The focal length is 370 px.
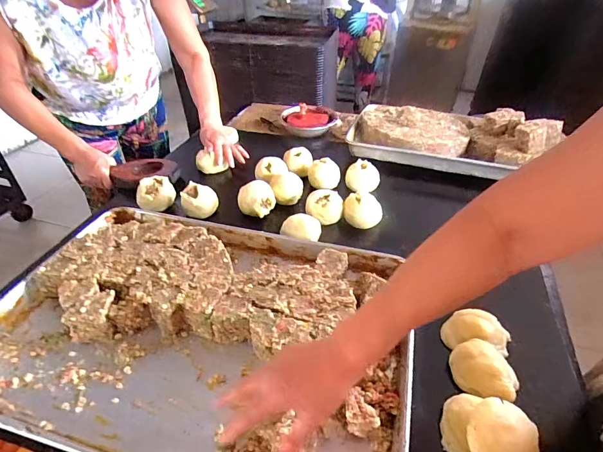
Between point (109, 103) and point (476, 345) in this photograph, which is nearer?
point (476, 345)

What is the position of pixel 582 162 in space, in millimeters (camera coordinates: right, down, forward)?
(214, -49, 277)

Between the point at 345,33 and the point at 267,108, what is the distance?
1.304m

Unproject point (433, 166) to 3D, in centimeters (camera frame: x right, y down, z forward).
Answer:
(34.3, -15.4, 94.7)

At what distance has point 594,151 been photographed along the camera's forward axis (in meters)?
0.271

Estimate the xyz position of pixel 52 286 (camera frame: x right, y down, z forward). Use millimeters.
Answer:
(-404, 99, 592)

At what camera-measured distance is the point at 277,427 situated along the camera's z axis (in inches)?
16.27

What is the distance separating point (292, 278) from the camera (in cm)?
57.6

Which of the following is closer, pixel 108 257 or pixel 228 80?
pixel 108 257

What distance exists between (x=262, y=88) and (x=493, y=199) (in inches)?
46.75

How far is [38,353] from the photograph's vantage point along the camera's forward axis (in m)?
0.529

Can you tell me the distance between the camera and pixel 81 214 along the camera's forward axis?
6.659 feet

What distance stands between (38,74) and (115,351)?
72.5 centimetres

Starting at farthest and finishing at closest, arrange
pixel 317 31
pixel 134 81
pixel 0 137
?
pixel 0 137, pixel 317 31, pixel 134 81

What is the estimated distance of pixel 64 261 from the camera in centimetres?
59.9

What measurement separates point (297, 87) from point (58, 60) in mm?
790

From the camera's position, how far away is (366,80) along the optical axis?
105.62 inches

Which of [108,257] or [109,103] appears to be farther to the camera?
[109,103]

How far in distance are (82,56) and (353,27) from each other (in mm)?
1912

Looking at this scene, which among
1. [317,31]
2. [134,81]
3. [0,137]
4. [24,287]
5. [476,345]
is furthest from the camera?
[0,137]

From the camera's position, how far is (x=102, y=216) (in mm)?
720

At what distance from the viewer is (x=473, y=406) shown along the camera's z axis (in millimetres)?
450

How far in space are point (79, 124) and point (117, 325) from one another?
774 millimetres
